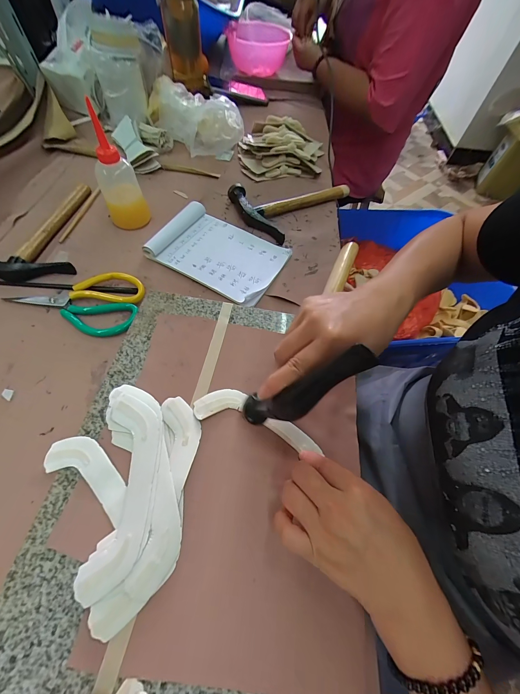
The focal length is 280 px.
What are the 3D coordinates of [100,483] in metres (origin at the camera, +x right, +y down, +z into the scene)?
(-0.155, 0.133, 0.269)

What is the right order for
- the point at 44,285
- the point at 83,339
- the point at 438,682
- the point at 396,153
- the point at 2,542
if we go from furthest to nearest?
the point at 396,153 > the point at 44,285 > the point at 83,339 > the point at 2,542 > the point at 438,682

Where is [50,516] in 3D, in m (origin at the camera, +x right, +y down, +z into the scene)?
(-0.193, 0.157, 0.254)

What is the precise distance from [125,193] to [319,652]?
0.607m

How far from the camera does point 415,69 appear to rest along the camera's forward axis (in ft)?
2.184

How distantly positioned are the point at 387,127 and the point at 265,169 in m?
0.489

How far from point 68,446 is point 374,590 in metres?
0.300

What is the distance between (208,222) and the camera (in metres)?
0.496

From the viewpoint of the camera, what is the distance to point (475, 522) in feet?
0.594

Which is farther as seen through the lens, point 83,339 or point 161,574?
point 83,339

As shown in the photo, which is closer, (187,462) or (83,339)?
(187,462)

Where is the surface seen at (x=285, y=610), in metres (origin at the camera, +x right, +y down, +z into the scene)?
(0.022, 0.223, 0.234)

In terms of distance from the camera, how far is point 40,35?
57.5 cm

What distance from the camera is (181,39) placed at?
66.7 centimetres

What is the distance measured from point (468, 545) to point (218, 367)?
0.267 metres

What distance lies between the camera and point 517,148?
1797 mm

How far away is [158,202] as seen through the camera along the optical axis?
0.542 meters

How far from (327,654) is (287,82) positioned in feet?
3.964

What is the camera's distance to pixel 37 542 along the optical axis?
0.244m

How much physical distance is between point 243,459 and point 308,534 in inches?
3.70

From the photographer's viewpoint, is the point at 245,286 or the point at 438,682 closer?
the point at 438,682

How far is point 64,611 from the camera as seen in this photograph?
0.224 m

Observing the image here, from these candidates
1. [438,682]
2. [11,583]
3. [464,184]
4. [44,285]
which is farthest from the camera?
[464,184]
